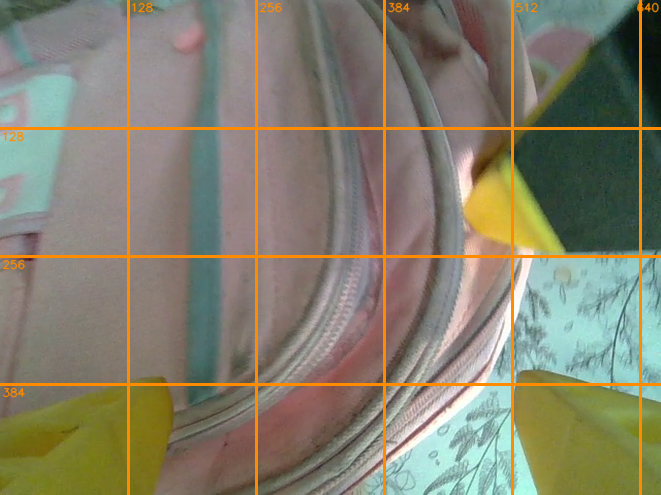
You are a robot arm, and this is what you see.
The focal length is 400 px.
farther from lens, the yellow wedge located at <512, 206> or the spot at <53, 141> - The spot at <53, 141>
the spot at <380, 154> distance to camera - 5 inches
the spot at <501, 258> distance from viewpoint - 6 inches
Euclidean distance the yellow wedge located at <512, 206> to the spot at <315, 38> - 4 inches
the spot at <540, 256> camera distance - 9 inches
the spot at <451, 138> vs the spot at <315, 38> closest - The spot at <451, 138>
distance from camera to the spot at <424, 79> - 5 inches
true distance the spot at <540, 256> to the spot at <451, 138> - 5 inches
